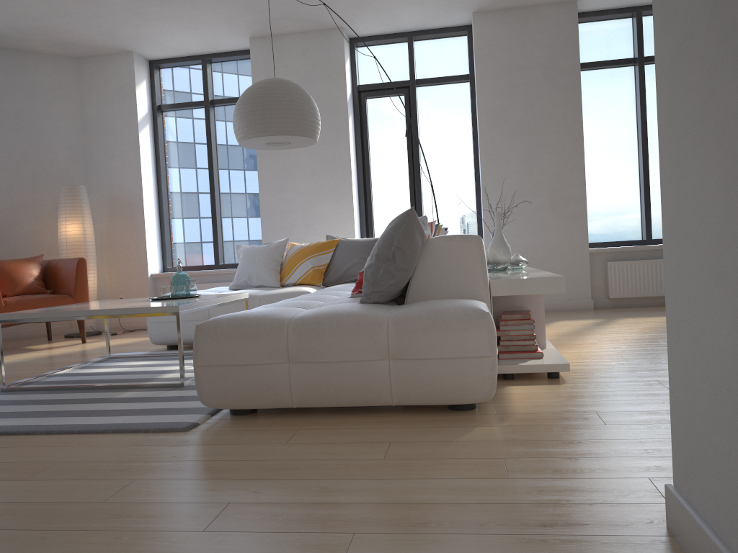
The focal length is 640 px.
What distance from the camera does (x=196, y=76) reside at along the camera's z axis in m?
7.25

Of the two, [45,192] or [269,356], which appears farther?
[45,192]

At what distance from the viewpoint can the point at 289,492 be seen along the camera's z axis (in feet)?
5.86

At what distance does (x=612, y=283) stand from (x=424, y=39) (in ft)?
10.6

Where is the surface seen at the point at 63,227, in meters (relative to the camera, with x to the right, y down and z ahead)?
(-3.09, -0.49, 6.45)

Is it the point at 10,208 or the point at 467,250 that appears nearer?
the point at 467,250

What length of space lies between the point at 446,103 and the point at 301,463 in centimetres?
549

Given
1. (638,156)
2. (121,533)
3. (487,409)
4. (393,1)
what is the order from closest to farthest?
1. (121,533)
2. (487,409)
3. (393,1)
4. (638,156)

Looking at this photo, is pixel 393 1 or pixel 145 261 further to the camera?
pixel 145 261

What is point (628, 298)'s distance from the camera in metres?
6.32

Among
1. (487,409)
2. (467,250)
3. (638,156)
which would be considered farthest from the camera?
(638,156)

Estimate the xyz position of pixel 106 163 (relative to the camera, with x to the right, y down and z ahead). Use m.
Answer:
(-2.86, -1.23, 6.96)

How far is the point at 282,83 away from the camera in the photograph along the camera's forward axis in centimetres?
420

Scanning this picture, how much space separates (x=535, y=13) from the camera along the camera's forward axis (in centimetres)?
622

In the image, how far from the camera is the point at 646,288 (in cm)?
620

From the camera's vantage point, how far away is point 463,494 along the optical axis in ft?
5.57

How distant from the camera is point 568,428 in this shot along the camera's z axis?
2.25 m

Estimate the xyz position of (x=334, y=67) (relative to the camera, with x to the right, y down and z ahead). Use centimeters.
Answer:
(-35, -214, 654)

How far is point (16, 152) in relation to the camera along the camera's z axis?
661cm

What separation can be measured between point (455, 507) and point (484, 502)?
0.08 metres

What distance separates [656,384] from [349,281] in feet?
9.66

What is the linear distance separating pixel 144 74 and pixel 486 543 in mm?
6913

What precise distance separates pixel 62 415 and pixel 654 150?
5.97 metres
